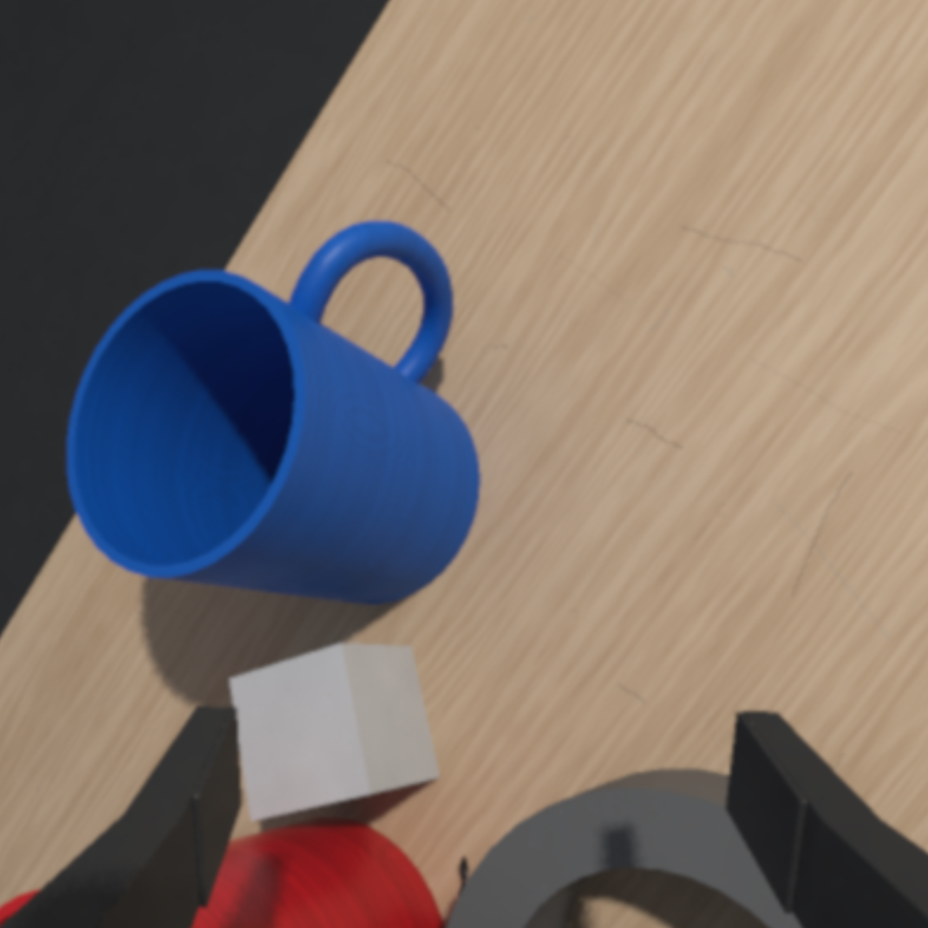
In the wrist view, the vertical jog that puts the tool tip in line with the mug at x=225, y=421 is 2 cm up.
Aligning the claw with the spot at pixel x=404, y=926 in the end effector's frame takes 1 cm left and 11 cm down.
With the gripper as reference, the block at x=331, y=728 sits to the left.
